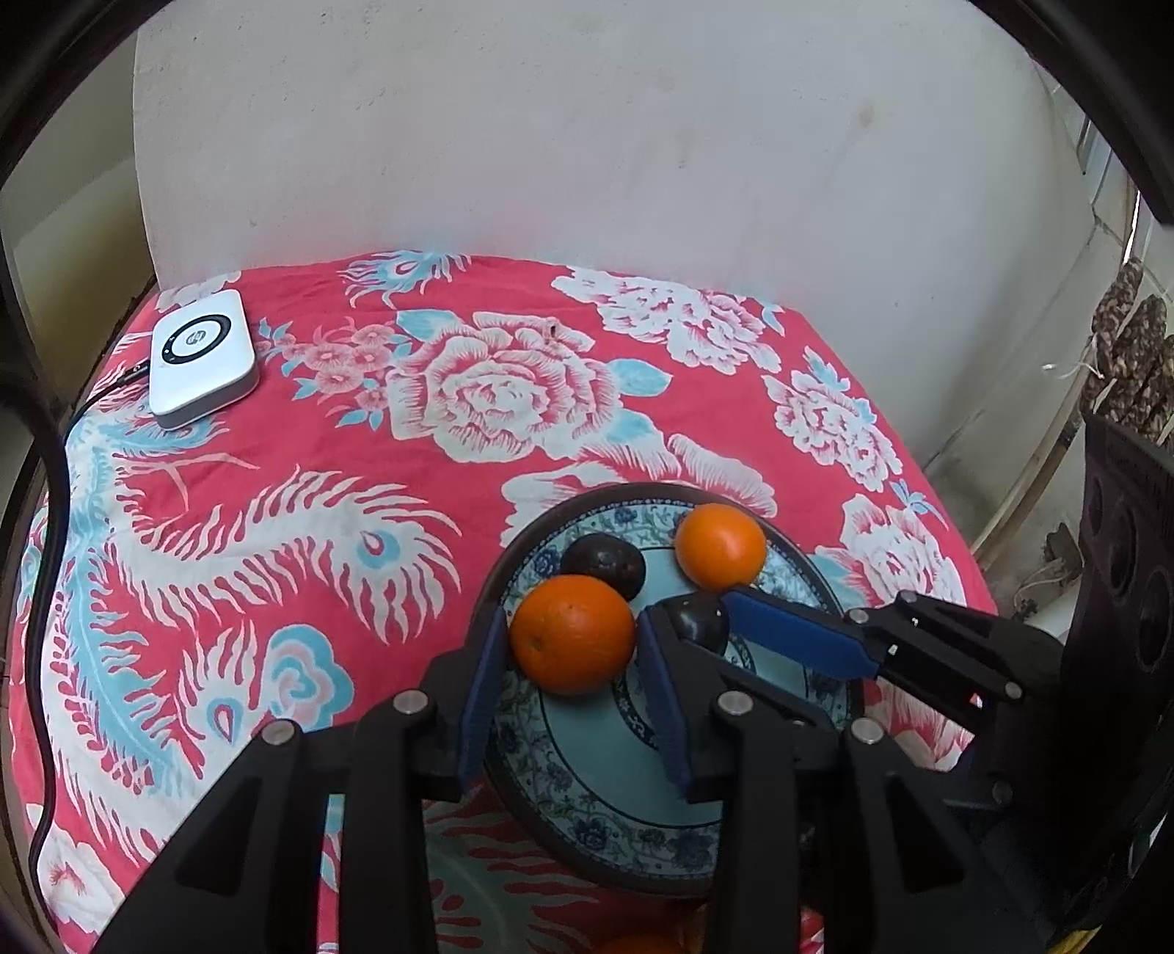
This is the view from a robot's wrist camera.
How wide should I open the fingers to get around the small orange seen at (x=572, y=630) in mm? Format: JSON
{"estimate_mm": 34}

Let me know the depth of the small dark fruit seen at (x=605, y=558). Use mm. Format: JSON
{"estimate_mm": 138}

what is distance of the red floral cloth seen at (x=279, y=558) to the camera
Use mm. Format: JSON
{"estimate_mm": 131}

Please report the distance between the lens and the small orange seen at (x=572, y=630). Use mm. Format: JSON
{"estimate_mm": 111}

